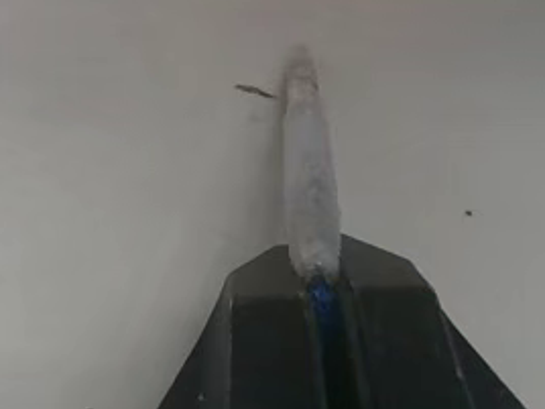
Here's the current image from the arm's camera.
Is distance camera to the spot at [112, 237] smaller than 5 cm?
No.
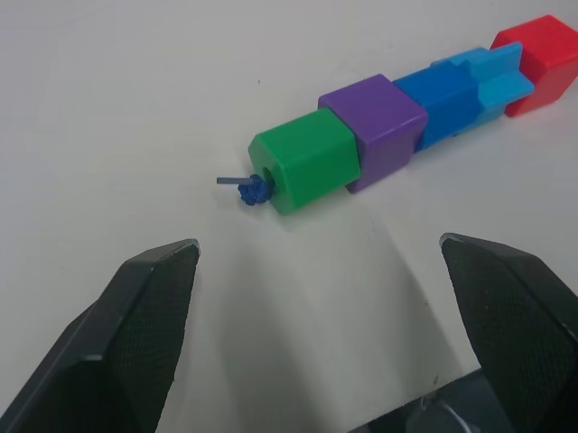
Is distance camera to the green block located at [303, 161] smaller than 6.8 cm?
No.
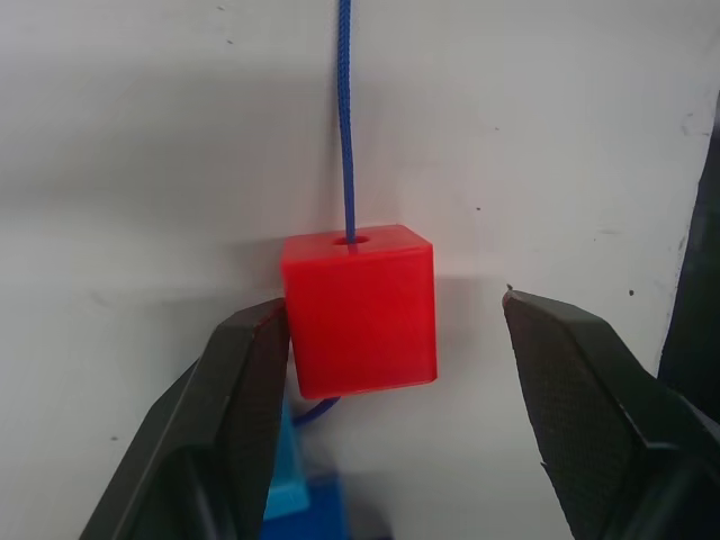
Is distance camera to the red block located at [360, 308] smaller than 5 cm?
No.
